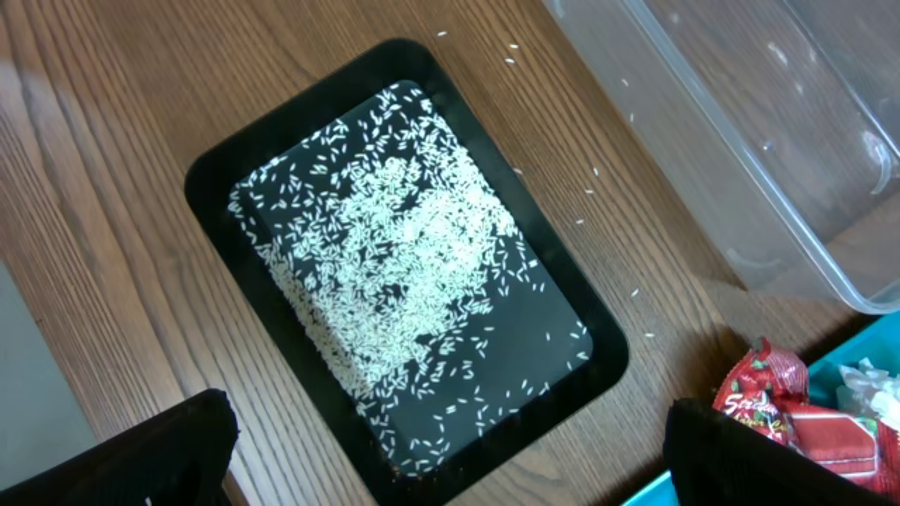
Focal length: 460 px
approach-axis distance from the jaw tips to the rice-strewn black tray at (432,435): 16 cm
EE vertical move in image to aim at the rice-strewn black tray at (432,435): down
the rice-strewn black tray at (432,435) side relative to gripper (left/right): left
